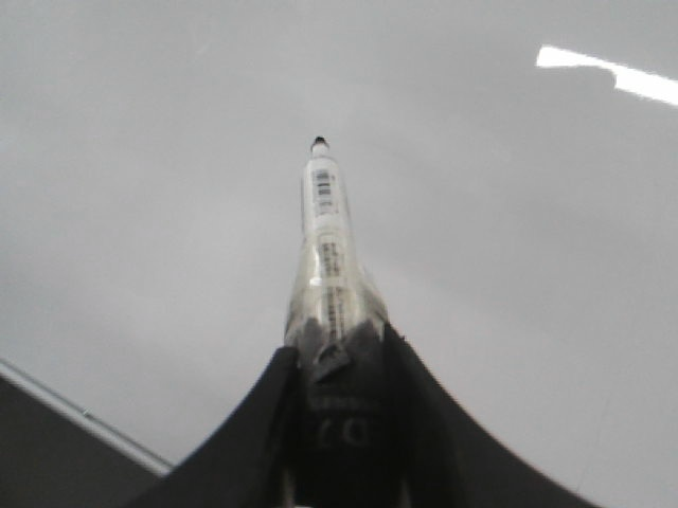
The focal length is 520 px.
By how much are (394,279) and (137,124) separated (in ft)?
0.664

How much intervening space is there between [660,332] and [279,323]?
0.221 metres

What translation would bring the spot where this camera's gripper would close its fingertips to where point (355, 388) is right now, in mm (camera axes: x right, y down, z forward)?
(1, -6, -23)

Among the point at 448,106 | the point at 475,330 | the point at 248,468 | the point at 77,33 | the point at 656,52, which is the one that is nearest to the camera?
the point at 248,468

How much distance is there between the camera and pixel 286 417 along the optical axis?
0.280ft

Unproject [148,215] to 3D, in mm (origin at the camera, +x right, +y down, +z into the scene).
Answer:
(-133, -19, 372)

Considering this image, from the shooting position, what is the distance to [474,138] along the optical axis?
27.2 centimetres

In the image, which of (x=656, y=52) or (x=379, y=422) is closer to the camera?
(x=379, y=422)

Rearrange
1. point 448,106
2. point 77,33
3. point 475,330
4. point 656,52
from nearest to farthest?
point 656,52 < point 448,106 < point 475,330 < point 77,33

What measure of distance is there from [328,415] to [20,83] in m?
0.400

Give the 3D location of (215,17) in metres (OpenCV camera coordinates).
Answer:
(-0.071, -0.133, 0.312)

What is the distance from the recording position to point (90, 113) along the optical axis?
36.6cm

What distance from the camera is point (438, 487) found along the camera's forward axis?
0.220ft

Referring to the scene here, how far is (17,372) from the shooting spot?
1.558ft

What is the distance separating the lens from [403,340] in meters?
0.114

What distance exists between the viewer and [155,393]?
0.416 m

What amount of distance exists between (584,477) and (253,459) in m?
0.295

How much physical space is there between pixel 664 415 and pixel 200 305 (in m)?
0.291

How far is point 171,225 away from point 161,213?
0.037 ft

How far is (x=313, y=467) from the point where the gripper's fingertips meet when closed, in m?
0.048

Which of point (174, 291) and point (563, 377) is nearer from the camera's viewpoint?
point (563, 377)

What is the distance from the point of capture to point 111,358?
424 mm

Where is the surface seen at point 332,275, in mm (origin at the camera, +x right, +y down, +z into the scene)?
(-1, 8, 122)

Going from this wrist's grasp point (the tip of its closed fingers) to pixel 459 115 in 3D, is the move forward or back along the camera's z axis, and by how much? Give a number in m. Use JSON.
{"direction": "forward", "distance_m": 0.155}

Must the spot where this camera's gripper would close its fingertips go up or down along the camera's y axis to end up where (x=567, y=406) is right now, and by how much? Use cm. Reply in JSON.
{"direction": "down", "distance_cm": 6.0}

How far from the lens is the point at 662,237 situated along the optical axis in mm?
250

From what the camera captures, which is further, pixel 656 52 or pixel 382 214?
pixel 382 214
